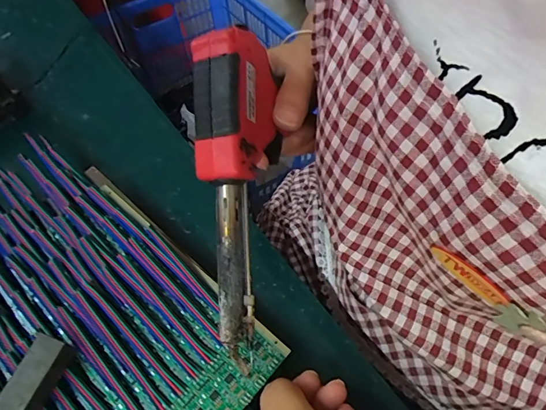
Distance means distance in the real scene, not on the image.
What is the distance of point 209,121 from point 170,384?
0.504 ft

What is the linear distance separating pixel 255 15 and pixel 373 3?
976 mm

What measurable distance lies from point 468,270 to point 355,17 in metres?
0.137

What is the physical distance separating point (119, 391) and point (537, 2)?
0.275 m

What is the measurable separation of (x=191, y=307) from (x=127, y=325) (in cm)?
4.2

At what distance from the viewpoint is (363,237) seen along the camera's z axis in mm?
242

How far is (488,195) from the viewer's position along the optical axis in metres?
0.160

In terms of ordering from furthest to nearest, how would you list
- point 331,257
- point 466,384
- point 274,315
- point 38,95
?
point 38,95 → point 331,257 → point 274,315 → point 466,384

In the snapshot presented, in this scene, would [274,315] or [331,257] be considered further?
[331,257]

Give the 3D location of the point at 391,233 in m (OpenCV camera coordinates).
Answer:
(0.071, 0.017, 0.242)

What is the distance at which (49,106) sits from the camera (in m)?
0.425

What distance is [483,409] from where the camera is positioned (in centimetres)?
26.4

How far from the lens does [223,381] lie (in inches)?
9.20

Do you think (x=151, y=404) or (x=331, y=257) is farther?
(x=331, y=257)

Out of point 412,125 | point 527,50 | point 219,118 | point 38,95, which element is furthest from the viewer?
point 38,95

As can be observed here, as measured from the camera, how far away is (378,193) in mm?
232

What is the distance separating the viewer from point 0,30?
1.671 feet

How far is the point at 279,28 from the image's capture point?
1043mm

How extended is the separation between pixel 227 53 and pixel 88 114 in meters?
0.265

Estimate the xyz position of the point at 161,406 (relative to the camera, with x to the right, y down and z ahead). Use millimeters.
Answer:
(-64, 115, 229)

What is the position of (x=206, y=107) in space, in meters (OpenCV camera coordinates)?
(-0.035, -0.052, 0.213)

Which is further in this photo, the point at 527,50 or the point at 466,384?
the point at 466,384

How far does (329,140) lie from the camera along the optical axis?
0.232 metres
